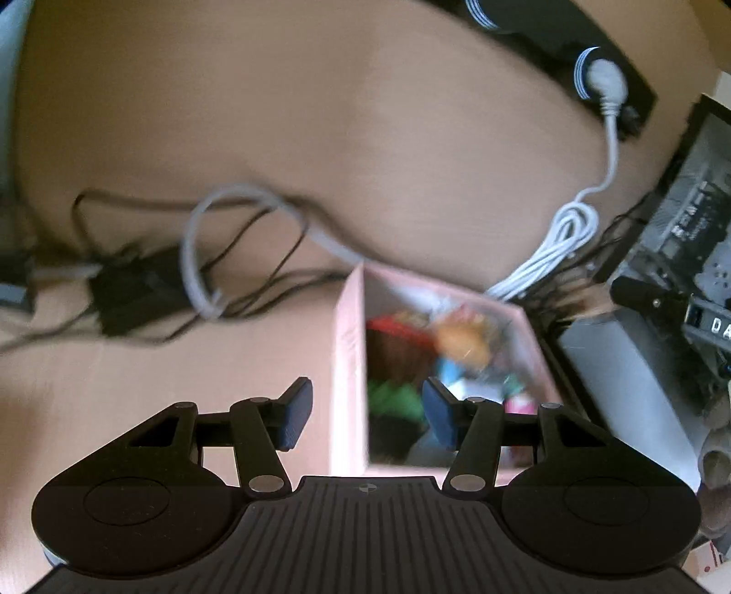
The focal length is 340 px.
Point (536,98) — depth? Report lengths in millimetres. Looks like 251 mm.
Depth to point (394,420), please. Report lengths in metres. Estimated at 0.221 m.
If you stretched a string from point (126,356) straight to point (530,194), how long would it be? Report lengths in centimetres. Close to 41.2 cm.
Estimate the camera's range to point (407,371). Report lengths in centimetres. Maybe 24.3 cm.
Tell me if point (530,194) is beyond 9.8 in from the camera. Yes.
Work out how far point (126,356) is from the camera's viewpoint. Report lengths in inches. Around 8.6 in.
